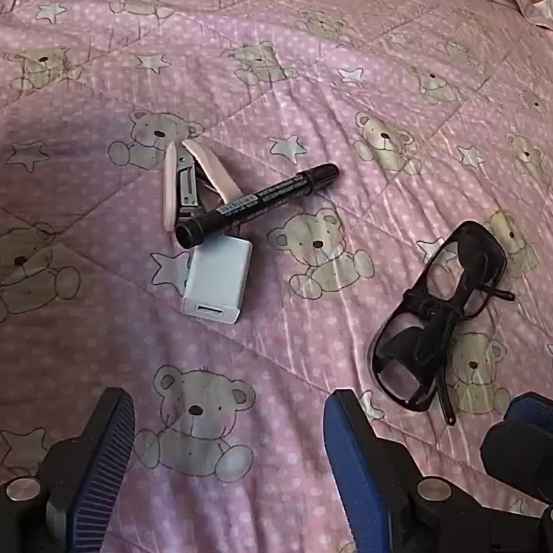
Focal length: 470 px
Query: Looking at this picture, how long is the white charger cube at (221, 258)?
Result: 4.6 cm
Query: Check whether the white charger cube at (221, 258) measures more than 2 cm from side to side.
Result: yes
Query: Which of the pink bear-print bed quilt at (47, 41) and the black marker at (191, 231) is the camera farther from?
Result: the pink bear-print bed quilt
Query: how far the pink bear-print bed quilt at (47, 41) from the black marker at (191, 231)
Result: 25.0 cm
